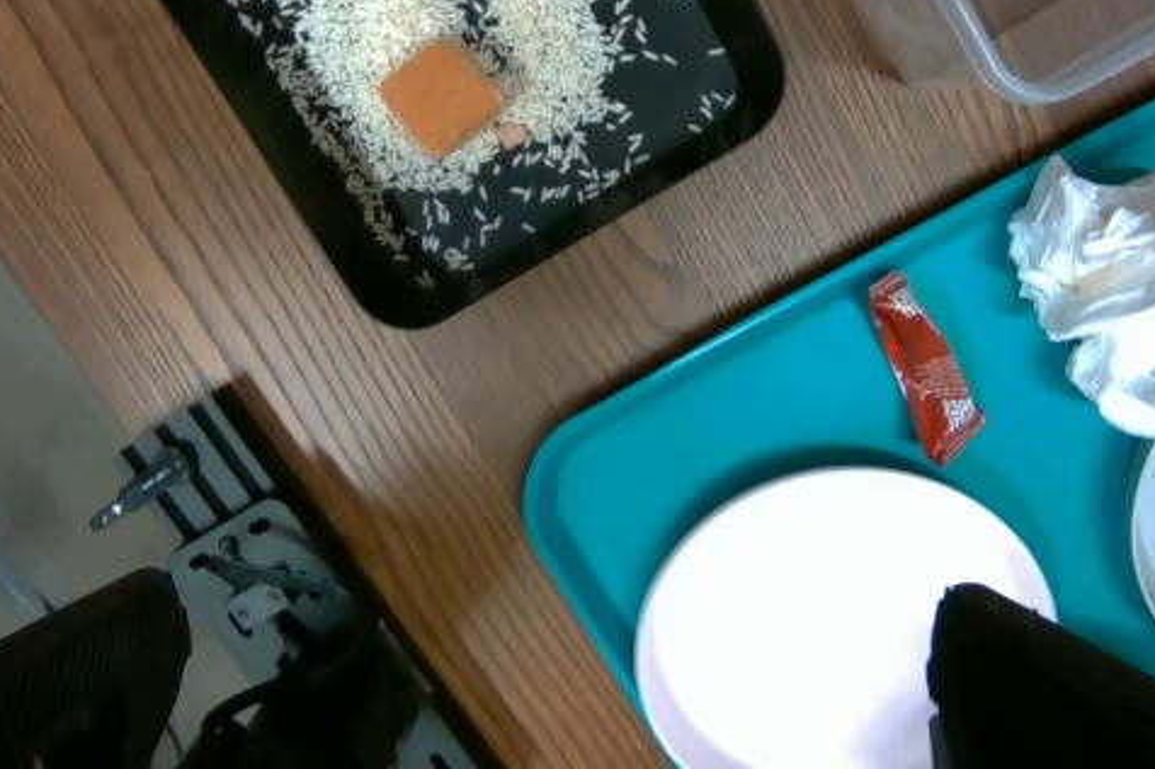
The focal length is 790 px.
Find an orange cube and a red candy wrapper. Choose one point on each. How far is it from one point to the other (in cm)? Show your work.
Orange cube: pixel (442, 93), depth ≈ 30.5 cm
Red candy wrapper: pixel (949, 418), depth ≈ 33.2 cm
Gap in the image plane ≈ 24.6 cm
Depth gap = 33.2 − 30.5 = 2.7 cm
Distance = √(gap in the image plane² + depth gap²) = √(24.6² + 2.7²) = 24.7 cm
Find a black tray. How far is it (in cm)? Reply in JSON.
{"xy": [408, 287], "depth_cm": 35.0}
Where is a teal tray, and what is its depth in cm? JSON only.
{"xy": [777, 403], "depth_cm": 35.3}
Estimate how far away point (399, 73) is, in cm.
30.7
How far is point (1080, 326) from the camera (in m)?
0.294
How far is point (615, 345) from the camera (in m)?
0.354
